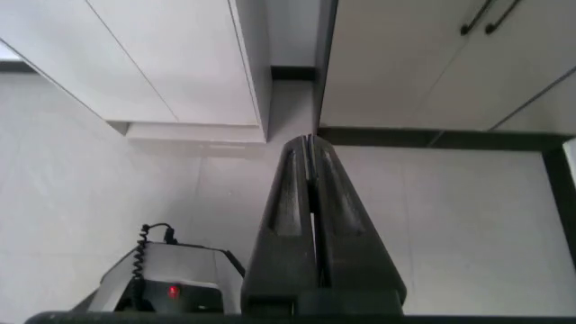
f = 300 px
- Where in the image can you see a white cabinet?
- (180, 62)
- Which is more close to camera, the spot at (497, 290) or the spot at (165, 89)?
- Going with the spot at (165, 89).
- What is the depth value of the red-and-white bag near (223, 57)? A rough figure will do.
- I can't find the red-and-white bag in this picture.
